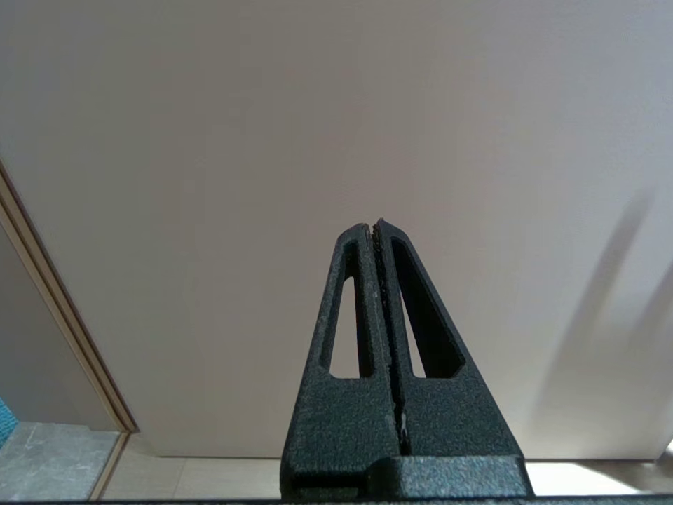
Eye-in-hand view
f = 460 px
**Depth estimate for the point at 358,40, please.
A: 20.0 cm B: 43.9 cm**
B

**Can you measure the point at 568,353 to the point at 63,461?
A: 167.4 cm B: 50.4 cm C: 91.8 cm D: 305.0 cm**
C

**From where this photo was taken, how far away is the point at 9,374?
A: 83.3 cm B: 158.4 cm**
A

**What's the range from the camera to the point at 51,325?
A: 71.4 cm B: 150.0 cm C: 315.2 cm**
A

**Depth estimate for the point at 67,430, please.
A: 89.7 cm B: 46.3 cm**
A

